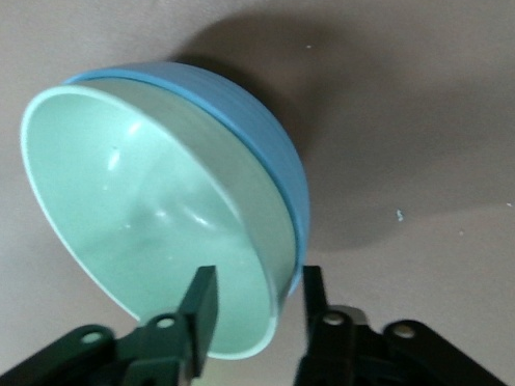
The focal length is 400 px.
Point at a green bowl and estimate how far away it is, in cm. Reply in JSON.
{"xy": [150, 191], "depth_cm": 22.1}
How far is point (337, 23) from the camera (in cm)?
17.1
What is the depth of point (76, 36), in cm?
22.4
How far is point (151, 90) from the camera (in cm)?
13.7
